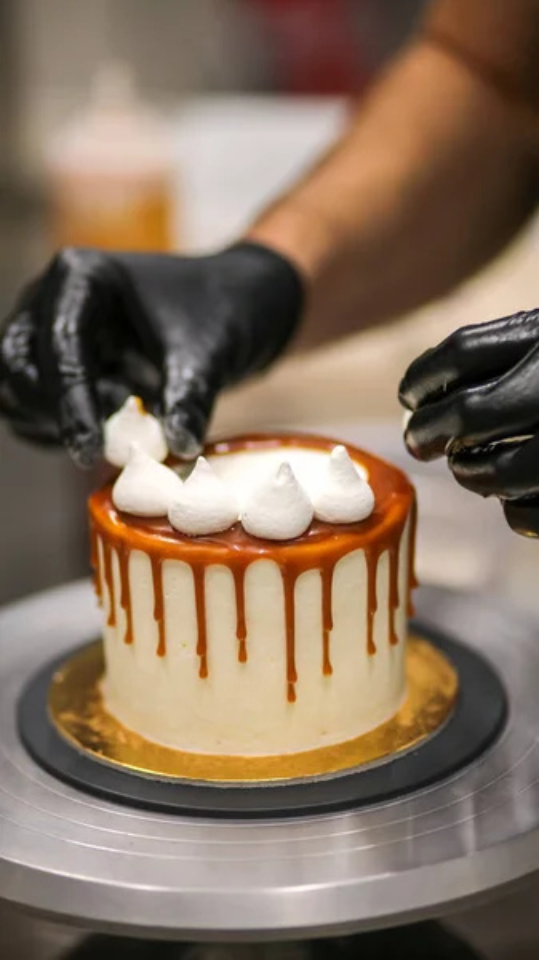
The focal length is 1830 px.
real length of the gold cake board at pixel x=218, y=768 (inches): 7
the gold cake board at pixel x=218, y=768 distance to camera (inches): 31
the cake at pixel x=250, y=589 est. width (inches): 6
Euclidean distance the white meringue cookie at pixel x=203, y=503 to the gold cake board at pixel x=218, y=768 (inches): 5
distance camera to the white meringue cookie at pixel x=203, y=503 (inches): 30
